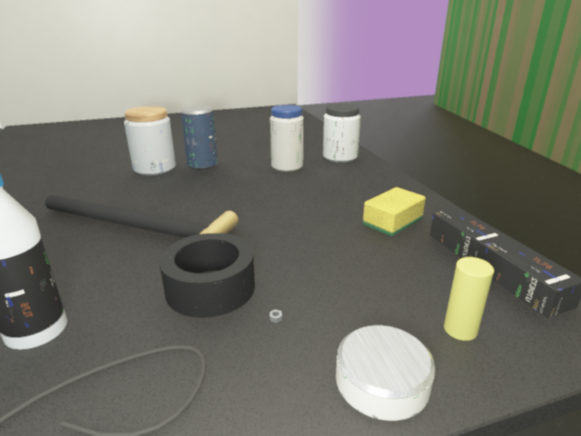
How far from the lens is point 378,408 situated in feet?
1.136

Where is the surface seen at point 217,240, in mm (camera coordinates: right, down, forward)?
(-93, 28, 533)

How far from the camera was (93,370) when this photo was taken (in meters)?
0.400

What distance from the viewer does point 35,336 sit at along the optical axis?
0.430 m

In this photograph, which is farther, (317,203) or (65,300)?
(317,203)

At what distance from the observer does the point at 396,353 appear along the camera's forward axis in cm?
37.6

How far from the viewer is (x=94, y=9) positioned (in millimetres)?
1163

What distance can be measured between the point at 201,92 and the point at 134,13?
0.282 meters

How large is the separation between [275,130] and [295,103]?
66.3 centimetres

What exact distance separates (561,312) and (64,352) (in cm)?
53.7

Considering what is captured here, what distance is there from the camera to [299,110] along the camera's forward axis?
0.828m

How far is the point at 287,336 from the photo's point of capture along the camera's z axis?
0.445m

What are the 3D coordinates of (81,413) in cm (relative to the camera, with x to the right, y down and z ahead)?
(-18.0, 16.9, 36.3)

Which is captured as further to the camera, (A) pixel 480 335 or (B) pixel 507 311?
(B) pixel 507 311

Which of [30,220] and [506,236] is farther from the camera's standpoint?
[506,236]

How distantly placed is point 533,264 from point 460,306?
0.457ft

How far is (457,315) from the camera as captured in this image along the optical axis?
1.408ft
